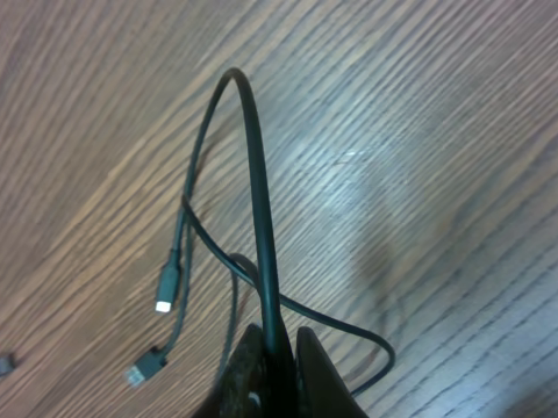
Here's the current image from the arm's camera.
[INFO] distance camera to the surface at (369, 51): 203 mm.
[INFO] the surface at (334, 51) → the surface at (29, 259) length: 262 mm.
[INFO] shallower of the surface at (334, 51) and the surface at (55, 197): The surface at (334, 51).
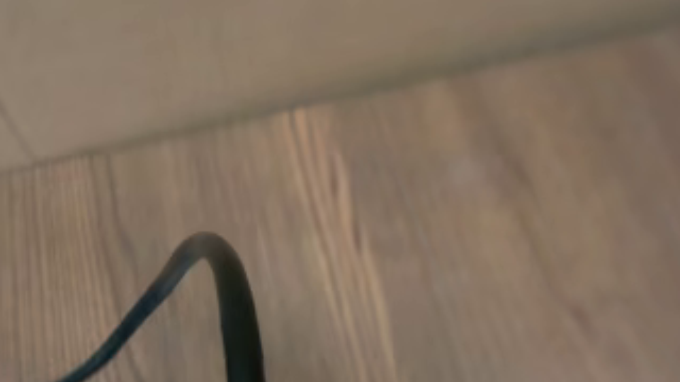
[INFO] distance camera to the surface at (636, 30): 576 mm.
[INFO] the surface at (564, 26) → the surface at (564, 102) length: 56 mm.
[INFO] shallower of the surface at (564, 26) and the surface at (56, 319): The surface at (56, 319).
